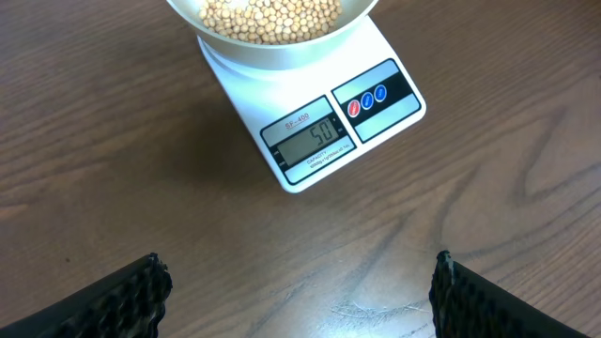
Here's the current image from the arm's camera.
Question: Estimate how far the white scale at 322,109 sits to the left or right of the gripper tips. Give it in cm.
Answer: right 1.7

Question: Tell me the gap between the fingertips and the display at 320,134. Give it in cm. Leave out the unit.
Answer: 18.6

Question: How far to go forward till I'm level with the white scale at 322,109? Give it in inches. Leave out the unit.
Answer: 7.7

